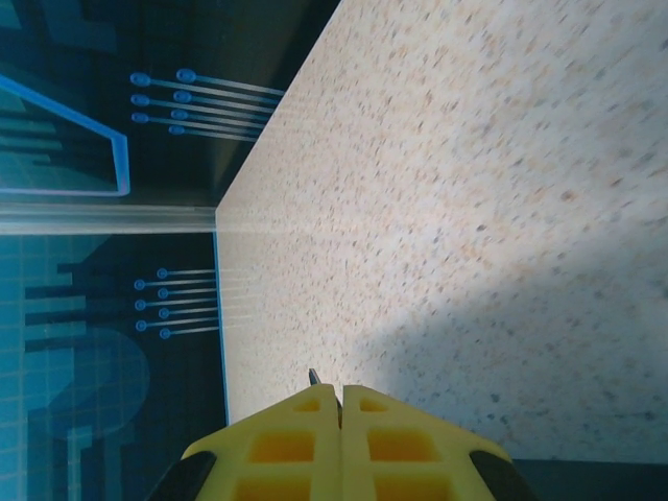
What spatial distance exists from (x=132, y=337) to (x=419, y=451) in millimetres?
753

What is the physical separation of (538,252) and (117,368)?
0.74 metres

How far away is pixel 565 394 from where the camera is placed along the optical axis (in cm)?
13.9

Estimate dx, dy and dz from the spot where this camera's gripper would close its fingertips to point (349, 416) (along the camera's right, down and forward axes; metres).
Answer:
(0.001, -0.005, -0.018)

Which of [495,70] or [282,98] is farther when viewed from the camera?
[282,98]

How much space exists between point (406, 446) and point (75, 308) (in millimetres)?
767

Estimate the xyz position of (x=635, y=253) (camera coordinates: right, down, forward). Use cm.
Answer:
(8.8, 0.0, 11.8)

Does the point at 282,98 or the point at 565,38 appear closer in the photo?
the point at 565,38

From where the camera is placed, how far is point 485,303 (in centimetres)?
17.0

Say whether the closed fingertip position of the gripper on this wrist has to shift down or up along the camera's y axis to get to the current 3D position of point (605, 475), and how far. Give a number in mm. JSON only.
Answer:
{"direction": "down", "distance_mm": 31}

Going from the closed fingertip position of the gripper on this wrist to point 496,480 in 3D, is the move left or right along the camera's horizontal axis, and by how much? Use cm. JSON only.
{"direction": "right", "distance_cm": 2.1}

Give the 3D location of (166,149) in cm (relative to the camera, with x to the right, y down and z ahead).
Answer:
(-21.7, -13.5, 52.3)

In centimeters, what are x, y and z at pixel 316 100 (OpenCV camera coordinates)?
(-1.5, -12.1, 32.1)

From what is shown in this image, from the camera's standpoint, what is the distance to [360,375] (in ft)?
0.88

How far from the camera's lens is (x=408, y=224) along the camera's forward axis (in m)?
0.22

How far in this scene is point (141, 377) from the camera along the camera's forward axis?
71.1 cm

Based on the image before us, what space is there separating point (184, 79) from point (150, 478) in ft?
2.13

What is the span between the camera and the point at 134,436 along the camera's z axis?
68.9cm

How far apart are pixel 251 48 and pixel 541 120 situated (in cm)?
28.9

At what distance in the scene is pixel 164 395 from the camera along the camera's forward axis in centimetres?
72.1

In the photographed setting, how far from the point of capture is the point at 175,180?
0.63m

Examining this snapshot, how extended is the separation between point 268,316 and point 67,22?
1.033 ft

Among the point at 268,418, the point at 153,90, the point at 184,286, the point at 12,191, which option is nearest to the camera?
the point at 268,418

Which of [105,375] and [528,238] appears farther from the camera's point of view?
[105,375]

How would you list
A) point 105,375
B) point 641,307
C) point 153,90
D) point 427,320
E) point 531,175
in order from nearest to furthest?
point 641,307, point 531,175, point 427,320, point 153,90, point 105,375

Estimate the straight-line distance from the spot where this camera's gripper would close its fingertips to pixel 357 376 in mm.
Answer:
186

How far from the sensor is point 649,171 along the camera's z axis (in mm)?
114
